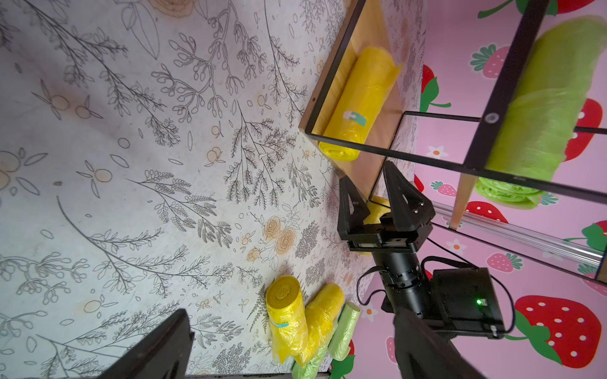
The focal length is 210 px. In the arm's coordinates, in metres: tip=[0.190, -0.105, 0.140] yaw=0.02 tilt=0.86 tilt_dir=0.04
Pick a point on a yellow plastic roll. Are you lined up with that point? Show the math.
Yellow plastic roll: at (283, 294)
Going straight down, the gripper lands at: (175, 214)
Offset right in the image ≈ 0.093 m
Offset up in the image ≈ -0.148 m
Image right, in the arm's axes = (cos(yaw), sin(yaw)) = (cos(0.02), sin(0.02)) = (1.000, 0.020)
Image up, in the arm's axes = (-sin(yaw), cos(yaw)) = (-0.020, 1.000)
Move = offset right × image right + offset up × image up = 0.093 × (1.000, 0.020) + (-0.148) × (-0.020, 1.000) = (0.096, -0.146) m
Target = tip + move = (0.190, -0.105) + (0.096, -0.146) = (0.286, -0.251) m
Length of the move = √(0.096² + (-0.146)²) = 0.175 m
Lined up (within 0.02 m)? 0.175 ≥ 0.02, so no
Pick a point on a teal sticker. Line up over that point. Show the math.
Teal sticker: at (357, 117)
Going straight down, the gripper lands at: (175, 214)
Offset right in the image ≈ 0.200 m
Offset up in the image ≈ 0.055 m
Image right, in the arm's axes = (cos(yaw), sin(yaw)) = (cos(0.02), sin(0.02)) = (1.000, 0.020)
Image up, in the arm's axes = (-sin(yaw), cos(yaw)) = (-0.020, 1.000)
Move = offset right × image right + offset up × image up = 0.200 × (1.000, 0.020) + 0.055 × (-0.020, 1.000) = (0.199, 0.059) m
Target = tip + move = (0.190, -0.105) + (0.199, 0.059) = (0.389, -0.046) m
Length of the move = √(0.199² + 0.059²) = 0.208 m
Already lined up (within 0.02 m)? 0.208 ≥ 0.02, so no
